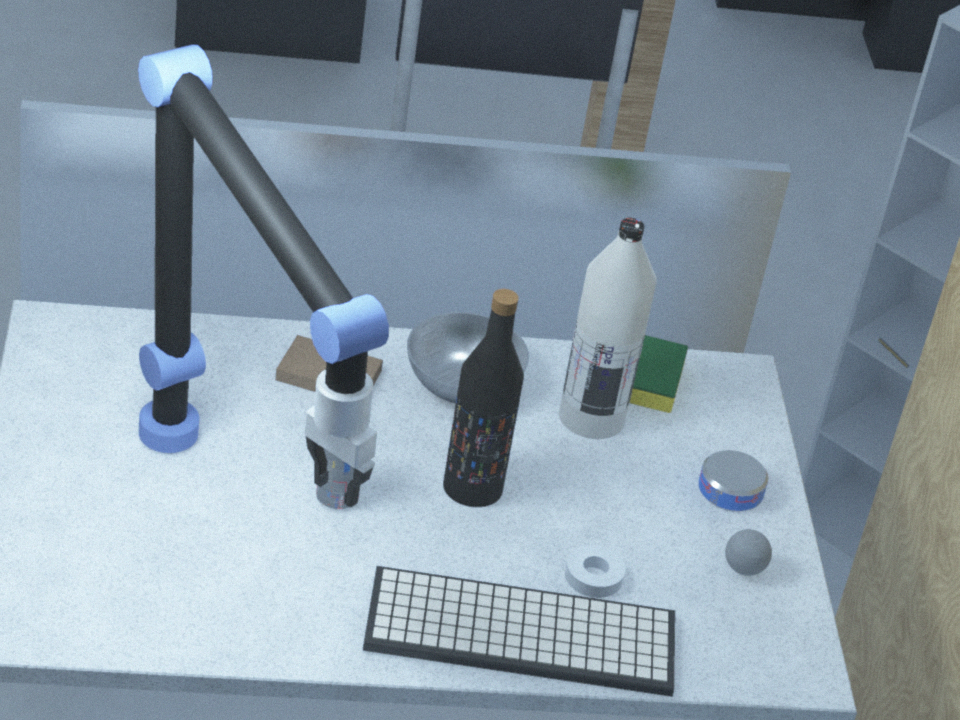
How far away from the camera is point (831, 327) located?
182.05 inches

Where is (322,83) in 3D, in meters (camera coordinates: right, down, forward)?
(-0.363, -0.638, 5.101)

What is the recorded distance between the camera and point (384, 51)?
5.25 meters

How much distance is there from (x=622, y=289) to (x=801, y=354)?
1.89 meters

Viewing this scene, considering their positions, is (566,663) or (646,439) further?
(646,439)

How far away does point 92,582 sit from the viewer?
8.363 ft

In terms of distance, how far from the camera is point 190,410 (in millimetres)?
2750

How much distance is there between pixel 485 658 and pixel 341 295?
0.49 metres

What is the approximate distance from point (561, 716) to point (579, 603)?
3.691ft

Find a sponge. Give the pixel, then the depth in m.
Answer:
(658,374), 2.931 m

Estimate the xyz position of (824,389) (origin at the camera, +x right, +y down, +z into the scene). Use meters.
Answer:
(0.694, 0.059, 4.458)

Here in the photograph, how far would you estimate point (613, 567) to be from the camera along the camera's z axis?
8.704 feet

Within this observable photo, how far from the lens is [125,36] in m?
5.15

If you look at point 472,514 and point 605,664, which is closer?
point 605,664

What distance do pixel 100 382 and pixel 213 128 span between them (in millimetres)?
547

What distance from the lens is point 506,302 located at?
100.95 inches

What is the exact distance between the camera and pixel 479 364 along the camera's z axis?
2613 millimetres

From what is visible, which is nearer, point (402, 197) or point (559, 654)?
point (559, 654)
